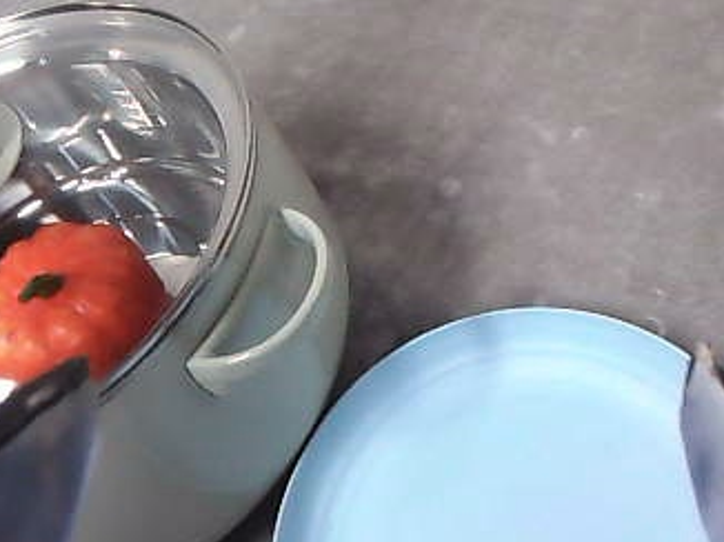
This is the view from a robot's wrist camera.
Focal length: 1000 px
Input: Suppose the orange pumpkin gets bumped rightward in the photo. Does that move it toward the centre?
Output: yes
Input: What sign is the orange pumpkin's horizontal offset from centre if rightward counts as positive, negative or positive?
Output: negative
